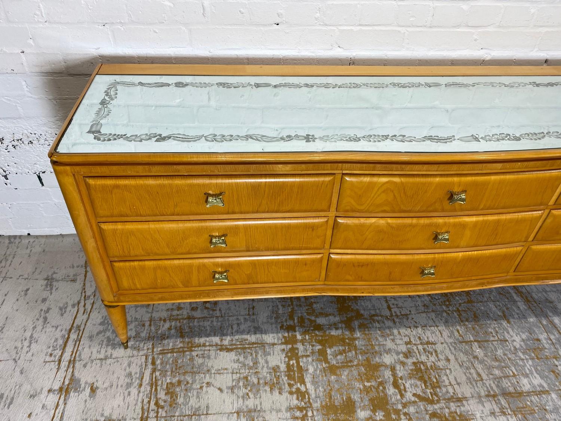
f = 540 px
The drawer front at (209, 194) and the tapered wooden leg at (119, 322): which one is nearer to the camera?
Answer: the drawer front
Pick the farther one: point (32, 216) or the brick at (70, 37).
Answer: point (32, 216)
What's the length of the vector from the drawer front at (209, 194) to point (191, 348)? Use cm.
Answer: 56 cm
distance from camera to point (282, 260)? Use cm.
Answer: 144 cm
